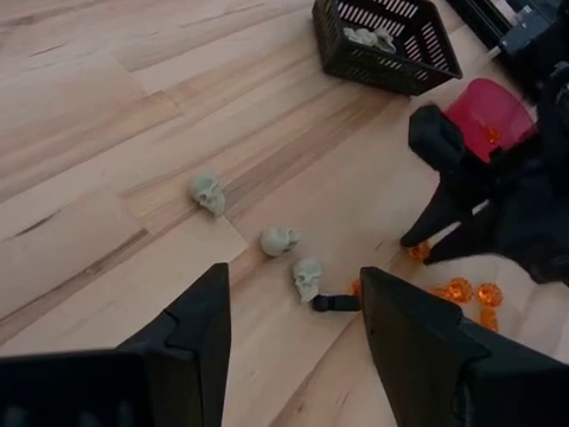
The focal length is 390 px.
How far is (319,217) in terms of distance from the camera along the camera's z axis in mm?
319

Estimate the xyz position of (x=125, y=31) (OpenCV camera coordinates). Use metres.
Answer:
(-0.128, -0.146, 0.306)

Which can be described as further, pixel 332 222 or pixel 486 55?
pixel 486 55

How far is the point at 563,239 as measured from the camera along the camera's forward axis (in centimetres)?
21.8

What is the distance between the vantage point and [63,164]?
245 mm

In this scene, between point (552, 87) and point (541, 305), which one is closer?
point (552, 87)

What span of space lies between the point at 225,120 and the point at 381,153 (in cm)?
16.1

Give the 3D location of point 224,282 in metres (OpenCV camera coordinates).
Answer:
(-0.014, 0.016, 0.091)

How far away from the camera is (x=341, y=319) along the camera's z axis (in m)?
0.29

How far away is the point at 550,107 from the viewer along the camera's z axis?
9.64 inches

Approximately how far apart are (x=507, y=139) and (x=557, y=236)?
0.31 metres

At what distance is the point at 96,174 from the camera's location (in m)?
0.25

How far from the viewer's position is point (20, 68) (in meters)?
0.26

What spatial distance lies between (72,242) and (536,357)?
0.24 metres

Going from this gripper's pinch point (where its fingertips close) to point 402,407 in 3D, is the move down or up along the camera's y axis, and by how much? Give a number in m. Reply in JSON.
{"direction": "down", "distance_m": 0.022}

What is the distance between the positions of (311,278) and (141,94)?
188mm

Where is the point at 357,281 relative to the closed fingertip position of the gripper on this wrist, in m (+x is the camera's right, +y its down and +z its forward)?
(0.050, 0.034, 0.198)

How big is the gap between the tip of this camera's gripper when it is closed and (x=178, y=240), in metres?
0.17

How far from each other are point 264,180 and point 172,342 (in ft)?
0.83

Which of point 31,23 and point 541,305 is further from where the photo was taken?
point 541,305

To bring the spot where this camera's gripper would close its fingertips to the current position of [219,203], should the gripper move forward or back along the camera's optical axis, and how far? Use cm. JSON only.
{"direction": "forward", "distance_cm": 15.9}

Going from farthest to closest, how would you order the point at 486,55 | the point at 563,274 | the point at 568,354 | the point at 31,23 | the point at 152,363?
the point at 486,55, the point at 568,354, the point at 31,23, the point at 563,274, the point at 152,363

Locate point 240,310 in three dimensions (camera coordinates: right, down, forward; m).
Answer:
(-0.030, 0.065, 0.258)

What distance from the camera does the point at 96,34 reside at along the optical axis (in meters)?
0.29

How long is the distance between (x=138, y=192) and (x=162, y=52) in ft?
0.43

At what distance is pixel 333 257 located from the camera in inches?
12.17

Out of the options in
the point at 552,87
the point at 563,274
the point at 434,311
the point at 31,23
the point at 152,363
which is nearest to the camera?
the point at 152,363
